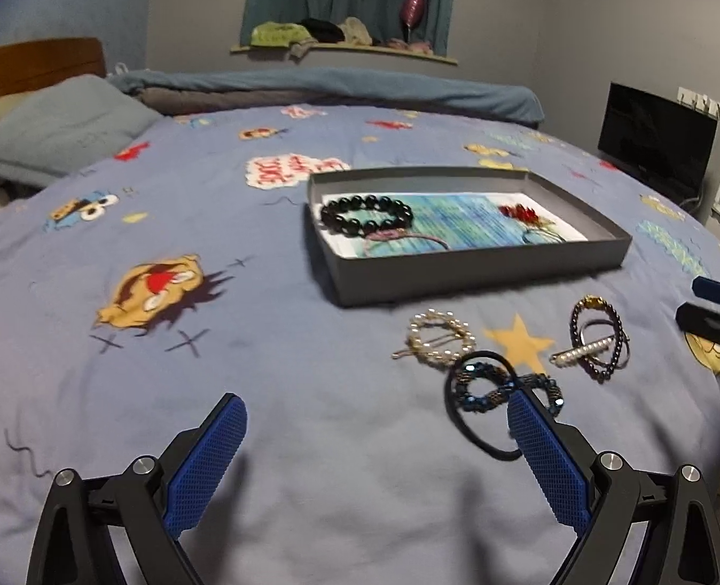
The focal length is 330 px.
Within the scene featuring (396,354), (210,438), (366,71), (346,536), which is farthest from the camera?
(366,71)

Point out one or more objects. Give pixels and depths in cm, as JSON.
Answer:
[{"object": "tray", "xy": [474, 273], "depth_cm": 21.4}]

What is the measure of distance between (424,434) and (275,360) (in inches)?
3.27

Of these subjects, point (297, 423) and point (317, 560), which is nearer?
point (317, 560)

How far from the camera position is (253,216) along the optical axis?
1.007 ft

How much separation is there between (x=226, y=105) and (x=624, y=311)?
1.217 meters

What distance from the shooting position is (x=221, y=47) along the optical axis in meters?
1.625

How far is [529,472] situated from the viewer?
0.412ft

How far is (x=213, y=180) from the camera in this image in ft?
1.285

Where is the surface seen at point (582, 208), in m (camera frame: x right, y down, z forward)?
(0.254, -0.100, 0.307)

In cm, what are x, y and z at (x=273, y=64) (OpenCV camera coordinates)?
(-60.9, -155.9, 180.0)

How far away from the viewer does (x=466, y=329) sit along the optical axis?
190 millimetres

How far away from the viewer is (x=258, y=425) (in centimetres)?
13.5

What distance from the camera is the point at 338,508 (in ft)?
0.372

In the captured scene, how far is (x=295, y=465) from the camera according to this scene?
0.124 metres

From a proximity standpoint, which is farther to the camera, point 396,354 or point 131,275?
point 131,275

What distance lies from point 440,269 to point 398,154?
390 mm

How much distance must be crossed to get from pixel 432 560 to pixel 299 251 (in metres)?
0.227
